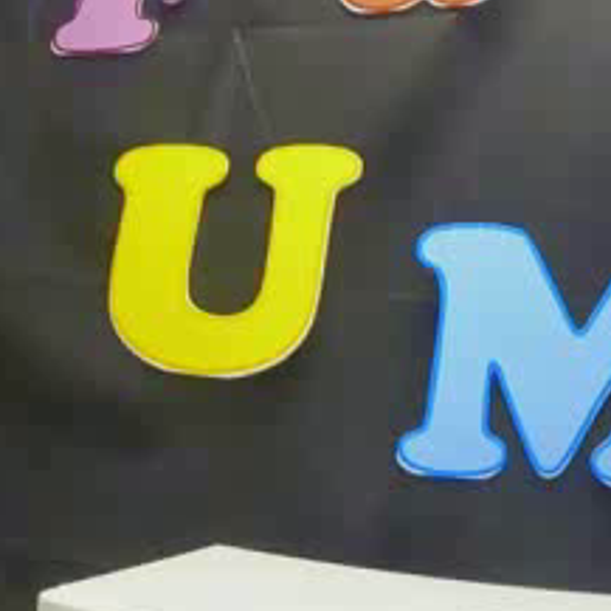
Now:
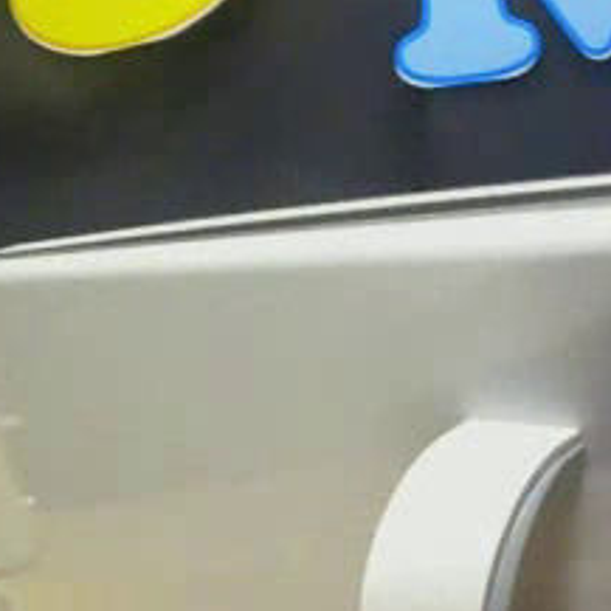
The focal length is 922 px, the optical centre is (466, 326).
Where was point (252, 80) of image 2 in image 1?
[286, 426]
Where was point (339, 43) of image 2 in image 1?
[358, 420]
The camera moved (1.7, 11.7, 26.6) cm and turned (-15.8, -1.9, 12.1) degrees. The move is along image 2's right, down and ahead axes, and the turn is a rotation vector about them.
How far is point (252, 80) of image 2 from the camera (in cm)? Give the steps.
Same point in image 1: (286, 426)
Lens distortion: too large to triangulate
Estimated depth ~ 73.4 cm
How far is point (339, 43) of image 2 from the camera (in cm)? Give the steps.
Same point in image 1: (358, 420)
Lens distortion: too large to triangulate
Estimated depth ~ 72.1 cm
